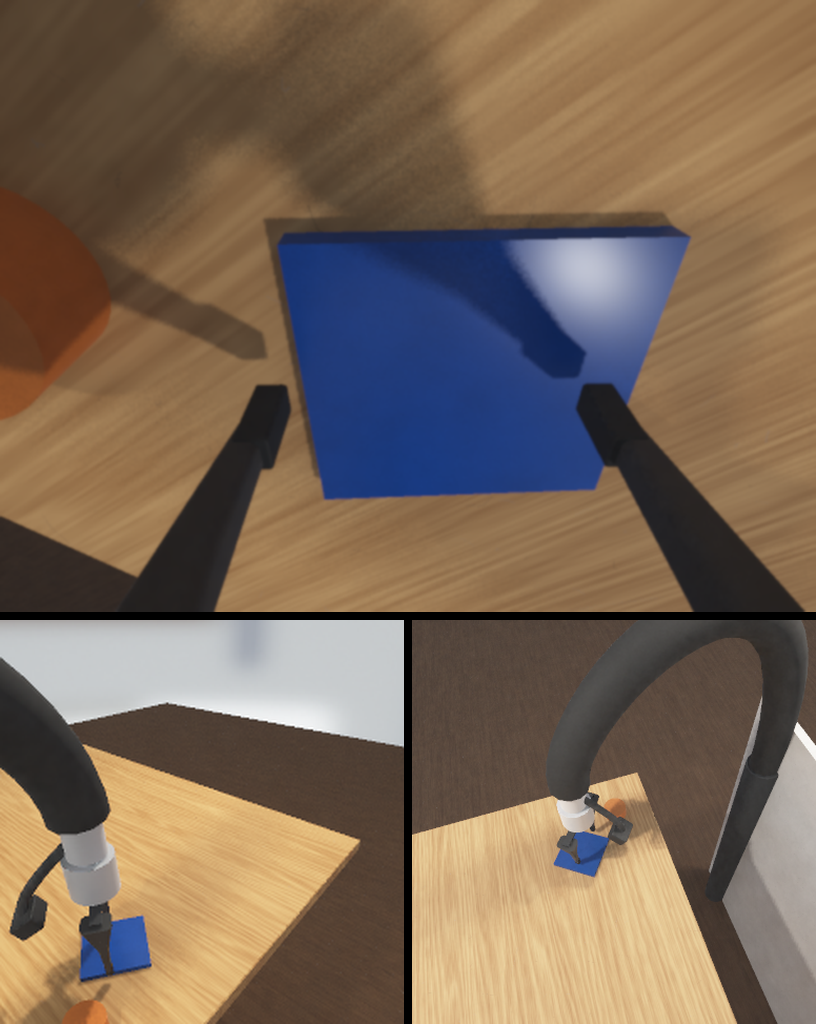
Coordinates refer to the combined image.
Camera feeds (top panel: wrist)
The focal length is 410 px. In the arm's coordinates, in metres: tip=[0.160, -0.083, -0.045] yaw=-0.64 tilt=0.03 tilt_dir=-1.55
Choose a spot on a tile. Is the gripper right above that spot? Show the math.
Tile: pixel (468, 351)
Spot straight below the gripper: (432, 378)
Error right in the picture: about 0.010 m
Error up in the picture: about 0.009 m
Picture right, in the arm's axes = (cos(yaw), sin(yaw)) = (cos(-0.64), sin(-0.64)) = (0.802, -0.597)
Picture up, in the arm's axes = (-sin(yaw), cos(yaw)) = (0.597, 0.802)
Move = error right * picture right + error up * picture up = 0.010 * (0.802, -0.597) + 0.009 * (0.597, 0.802) = (0.013, 0.001) m
New position = tip + move = (0.160, -0.083) + (0.013, 0.001) = (0.173, -0.082) m
Distance to move = sqrt(0.013^2 + 0.001^2) = 0.013 m
Lined up (within 0.02 m)? 0.013 < 0.02, so yes
